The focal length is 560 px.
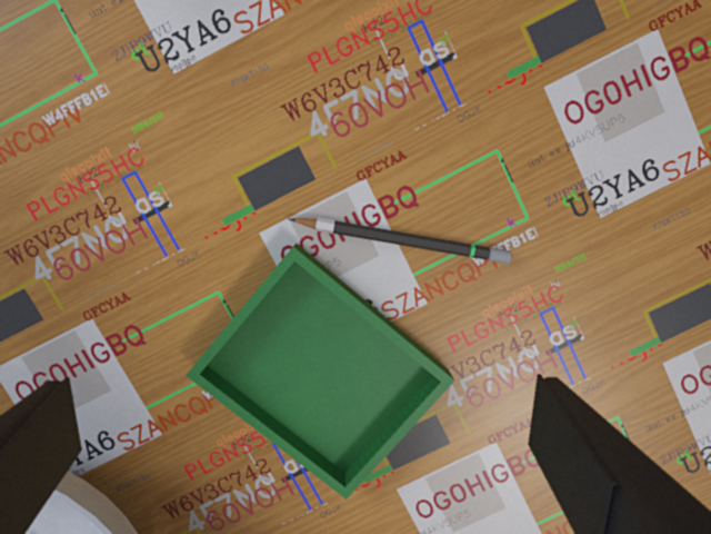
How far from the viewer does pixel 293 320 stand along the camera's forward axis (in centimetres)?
31.1

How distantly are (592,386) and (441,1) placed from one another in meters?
0.229

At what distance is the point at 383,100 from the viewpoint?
29.6 centimetres

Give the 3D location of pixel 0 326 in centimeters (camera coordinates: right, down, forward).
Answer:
(-19.9, 3.3, 31.2)

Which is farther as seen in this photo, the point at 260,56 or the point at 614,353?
the point at 614,353

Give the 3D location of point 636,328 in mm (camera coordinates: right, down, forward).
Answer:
(160, 35, 318)

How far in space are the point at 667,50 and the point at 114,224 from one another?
309 millimetres

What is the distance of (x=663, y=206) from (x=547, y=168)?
69 millimetres

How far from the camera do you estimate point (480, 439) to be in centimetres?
32.7

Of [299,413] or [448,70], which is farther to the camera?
[299,413]

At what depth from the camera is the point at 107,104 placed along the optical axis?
0.963 ft

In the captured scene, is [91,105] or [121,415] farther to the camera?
[121,415]

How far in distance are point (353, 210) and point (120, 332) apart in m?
0.148

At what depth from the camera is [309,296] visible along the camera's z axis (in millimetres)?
309

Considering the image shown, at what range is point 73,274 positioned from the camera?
308mm

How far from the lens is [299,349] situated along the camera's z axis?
0.314 m

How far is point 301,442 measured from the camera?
31.9 cm

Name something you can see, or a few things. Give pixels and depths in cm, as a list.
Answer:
- tray (321, 373): 31.6 cm
- pencil (406, 239): 30.1 cm
